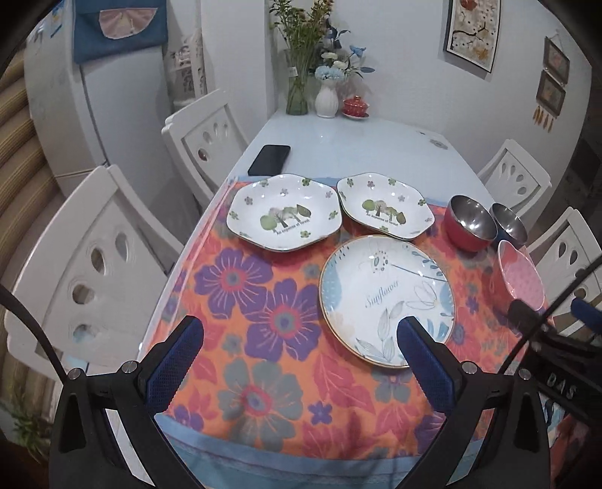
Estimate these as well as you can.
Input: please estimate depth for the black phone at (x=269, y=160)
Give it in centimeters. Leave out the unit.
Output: 54.5
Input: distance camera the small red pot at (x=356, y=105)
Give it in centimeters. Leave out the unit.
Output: 76.6
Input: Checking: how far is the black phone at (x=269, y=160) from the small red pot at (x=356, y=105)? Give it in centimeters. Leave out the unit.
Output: 51.1
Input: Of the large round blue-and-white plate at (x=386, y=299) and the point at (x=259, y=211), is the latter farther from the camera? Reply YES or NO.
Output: YES.
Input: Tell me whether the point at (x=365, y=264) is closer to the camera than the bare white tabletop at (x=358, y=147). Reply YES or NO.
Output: YES.
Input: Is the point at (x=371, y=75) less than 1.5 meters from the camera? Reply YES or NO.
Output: YES.
